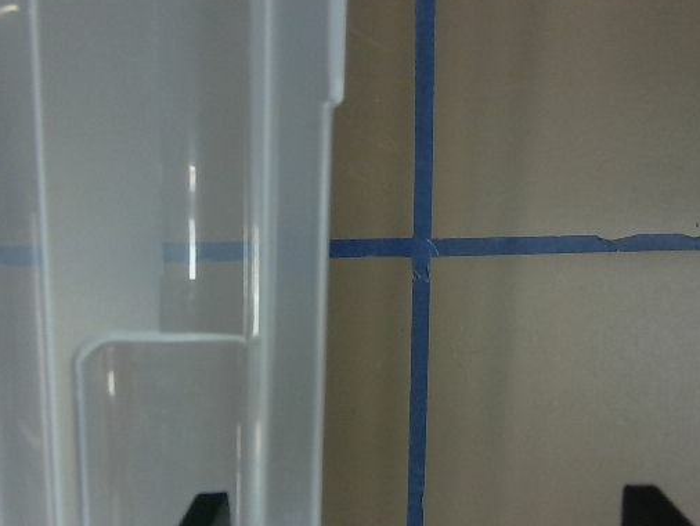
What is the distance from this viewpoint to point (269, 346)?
342 mm

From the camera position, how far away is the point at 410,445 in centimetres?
36.4

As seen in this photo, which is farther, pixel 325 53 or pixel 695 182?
pixel 695 182

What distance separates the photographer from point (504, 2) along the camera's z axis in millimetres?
327

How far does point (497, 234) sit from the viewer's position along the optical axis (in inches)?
13.75

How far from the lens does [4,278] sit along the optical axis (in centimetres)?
31.7

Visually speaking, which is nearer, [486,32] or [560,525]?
[486,32]

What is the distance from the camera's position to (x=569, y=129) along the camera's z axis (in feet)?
1.129

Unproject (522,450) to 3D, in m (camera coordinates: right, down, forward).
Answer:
(0.102, 0.112, 0.375)

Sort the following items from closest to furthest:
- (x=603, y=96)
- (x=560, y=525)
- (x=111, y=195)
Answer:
(x=111, y=195) < (x=603, y=96) < (x=560, y=525)

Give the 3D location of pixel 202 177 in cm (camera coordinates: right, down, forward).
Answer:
(-7.3, -4.2, 32.2)

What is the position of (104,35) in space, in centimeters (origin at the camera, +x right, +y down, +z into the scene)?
(-11.4, -10.6, 30.4)

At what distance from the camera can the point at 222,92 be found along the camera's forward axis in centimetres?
31.6

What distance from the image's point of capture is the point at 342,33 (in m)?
0.319

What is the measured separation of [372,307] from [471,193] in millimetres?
82

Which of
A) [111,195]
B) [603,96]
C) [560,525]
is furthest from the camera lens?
[560,525]

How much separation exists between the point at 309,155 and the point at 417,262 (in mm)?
81

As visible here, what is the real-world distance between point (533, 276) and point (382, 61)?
0.471 feet

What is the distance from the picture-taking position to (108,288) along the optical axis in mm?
325

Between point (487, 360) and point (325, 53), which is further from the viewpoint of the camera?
point (487, 360)

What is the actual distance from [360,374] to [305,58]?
0.552ft

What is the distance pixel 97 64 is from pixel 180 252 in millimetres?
96

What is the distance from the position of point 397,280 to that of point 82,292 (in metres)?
0.160
